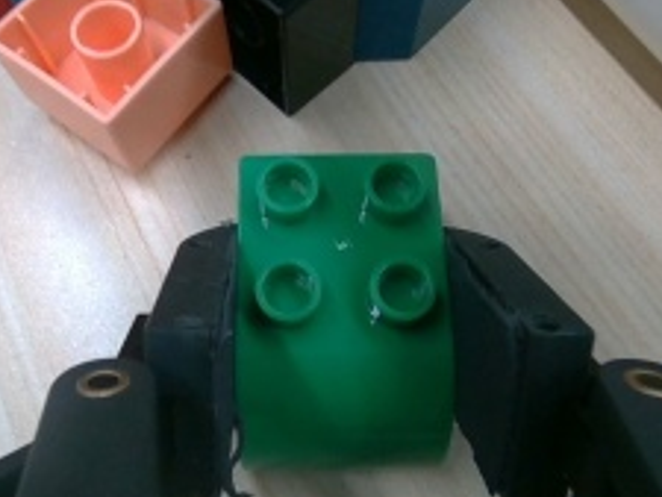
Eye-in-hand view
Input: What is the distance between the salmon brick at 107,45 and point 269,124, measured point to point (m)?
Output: 0.035 m
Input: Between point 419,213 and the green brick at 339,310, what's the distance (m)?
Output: 0.019 m
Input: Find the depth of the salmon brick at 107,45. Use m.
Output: 0.120 m
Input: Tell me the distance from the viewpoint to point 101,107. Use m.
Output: 0.118 m
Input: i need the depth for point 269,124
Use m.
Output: 0.132 m
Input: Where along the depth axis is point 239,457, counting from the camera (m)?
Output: 0.092 m
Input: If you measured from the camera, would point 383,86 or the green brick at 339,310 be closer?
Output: the green brick at 339,310
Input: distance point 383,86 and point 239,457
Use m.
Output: 0.082 m
